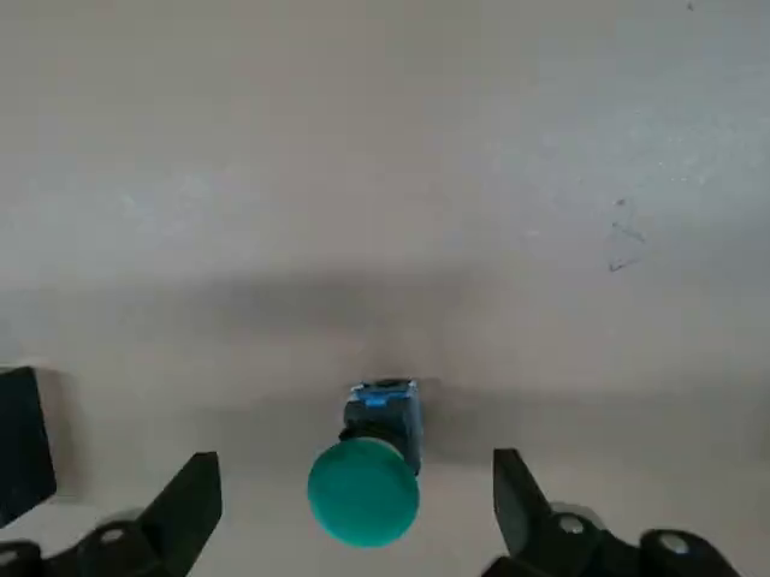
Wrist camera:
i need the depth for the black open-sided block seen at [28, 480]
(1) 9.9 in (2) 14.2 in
1
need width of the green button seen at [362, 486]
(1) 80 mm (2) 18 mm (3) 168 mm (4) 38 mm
4
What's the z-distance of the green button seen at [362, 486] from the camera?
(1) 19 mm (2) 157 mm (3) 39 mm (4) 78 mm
2
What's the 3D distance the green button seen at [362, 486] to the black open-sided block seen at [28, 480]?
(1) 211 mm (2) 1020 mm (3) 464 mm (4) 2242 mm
1
